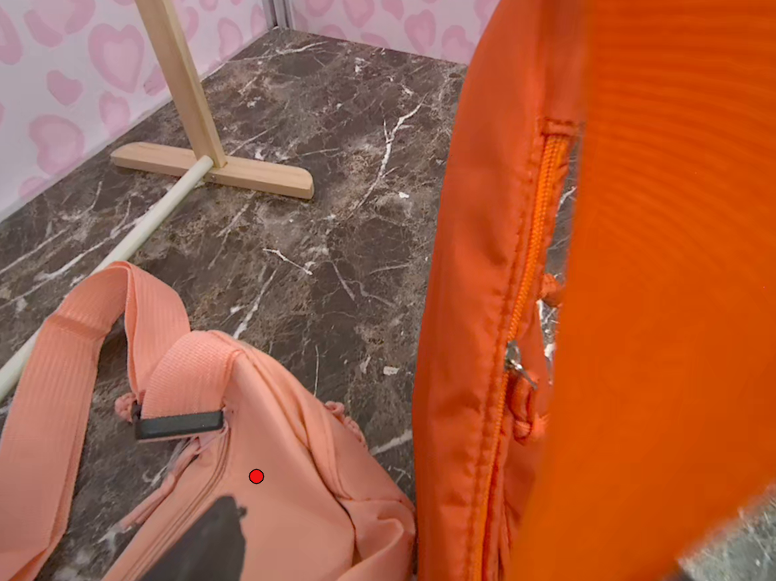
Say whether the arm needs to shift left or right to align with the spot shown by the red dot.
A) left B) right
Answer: A
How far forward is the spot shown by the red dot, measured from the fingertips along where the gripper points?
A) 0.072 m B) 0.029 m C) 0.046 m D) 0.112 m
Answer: D
